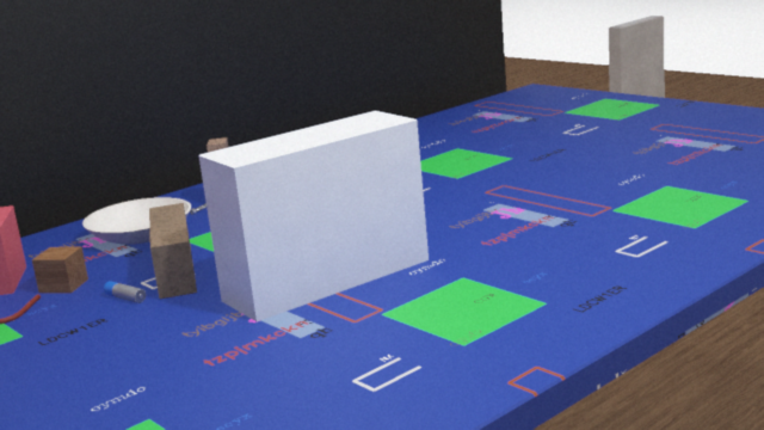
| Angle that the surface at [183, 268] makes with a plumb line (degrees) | 0 deg |
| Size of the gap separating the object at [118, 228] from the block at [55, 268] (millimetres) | 72 mm |
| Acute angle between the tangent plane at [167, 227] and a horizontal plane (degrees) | 0 deg |
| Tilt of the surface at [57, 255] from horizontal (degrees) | 2 deg |
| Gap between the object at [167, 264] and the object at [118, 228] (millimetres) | 19 mm |
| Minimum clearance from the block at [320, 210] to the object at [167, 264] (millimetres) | 39 mm |
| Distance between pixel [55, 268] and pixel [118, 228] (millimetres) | 189 mm |
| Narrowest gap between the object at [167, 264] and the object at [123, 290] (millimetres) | 12 mm |
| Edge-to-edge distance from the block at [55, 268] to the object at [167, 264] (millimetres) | 74 mm |
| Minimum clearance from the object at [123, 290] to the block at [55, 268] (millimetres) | 45 mm |
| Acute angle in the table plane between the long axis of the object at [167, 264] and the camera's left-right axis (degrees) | 77 deg |
